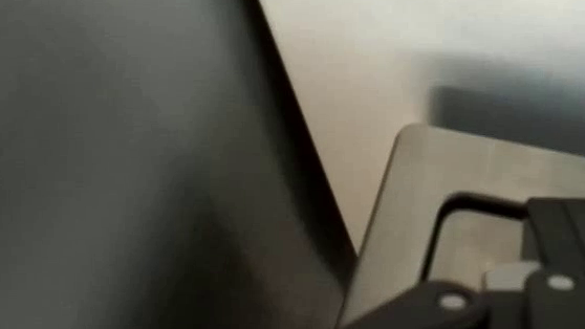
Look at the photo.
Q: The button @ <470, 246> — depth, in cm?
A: 16.3 cm.
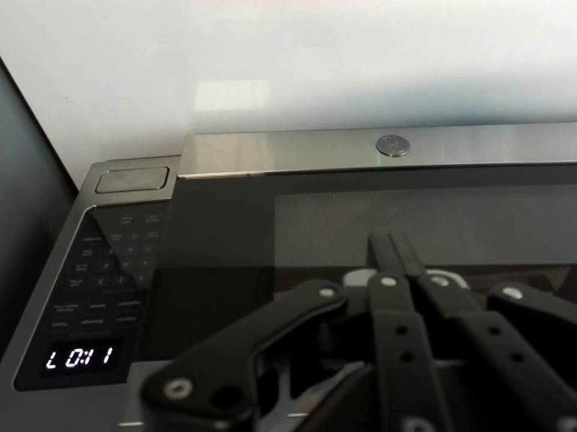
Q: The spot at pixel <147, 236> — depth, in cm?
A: 37.8 cm.
